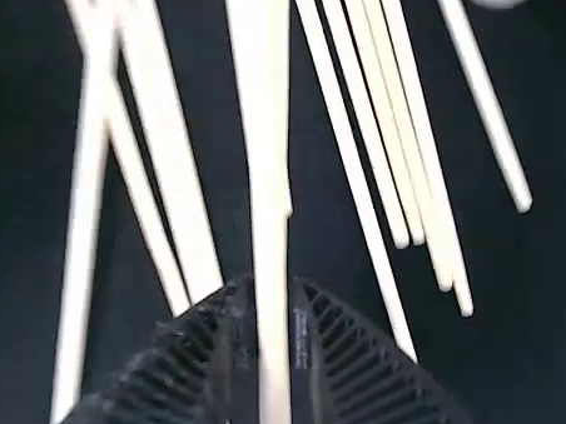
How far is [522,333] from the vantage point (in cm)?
22.2

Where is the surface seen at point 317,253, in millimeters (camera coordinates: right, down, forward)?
(12, 15, 203)

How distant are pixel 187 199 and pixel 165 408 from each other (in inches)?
4.20

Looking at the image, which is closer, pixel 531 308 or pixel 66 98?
pixel 66 98

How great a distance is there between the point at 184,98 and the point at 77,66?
3.3 cm

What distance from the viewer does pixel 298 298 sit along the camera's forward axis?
0.126m

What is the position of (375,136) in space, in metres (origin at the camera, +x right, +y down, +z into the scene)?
(0.032, -0.026, 0.198)

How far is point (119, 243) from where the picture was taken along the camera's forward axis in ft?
0.629

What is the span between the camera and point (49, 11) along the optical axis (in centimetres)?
17.6

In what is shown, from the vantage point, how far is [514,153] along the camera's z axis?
20.6cm

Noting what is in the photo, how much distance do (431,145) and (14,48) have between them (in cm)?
13.8

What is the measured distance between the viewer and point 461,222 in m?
0.211

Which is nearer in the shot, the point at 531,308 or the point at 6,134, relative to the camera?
the point at 6,134

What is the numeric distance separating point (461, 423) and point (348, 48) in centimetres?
13.6

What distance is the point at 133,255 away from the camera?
7.60 inches

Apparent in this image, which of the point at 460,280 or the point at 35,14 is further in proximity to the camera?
the point at 460,280

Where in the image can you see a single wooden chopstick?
[266, 178]

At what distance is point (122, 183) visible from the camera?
0.620ft
